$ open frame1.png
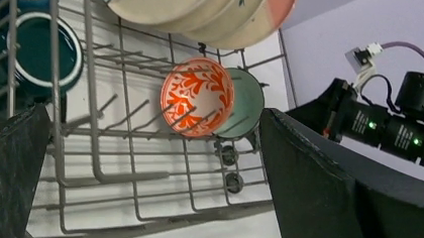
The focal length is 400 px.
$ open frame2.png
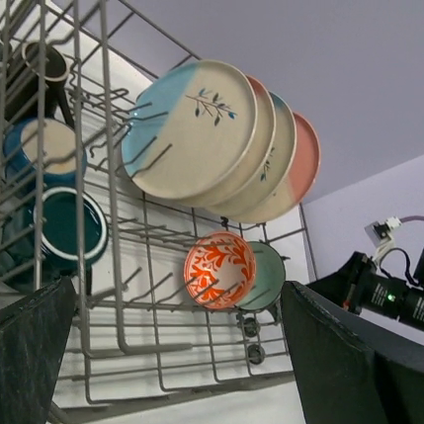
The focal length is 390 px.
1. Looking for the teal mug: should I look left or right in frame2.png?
Left.
